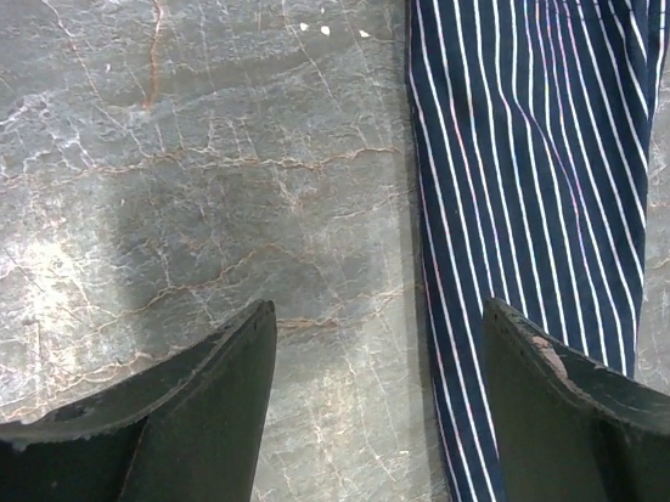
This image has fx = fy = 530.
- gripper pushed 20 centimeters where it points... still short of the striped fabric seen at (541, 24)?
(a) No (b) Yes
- (a) No
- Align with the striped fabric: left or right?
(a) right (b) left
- (a) right
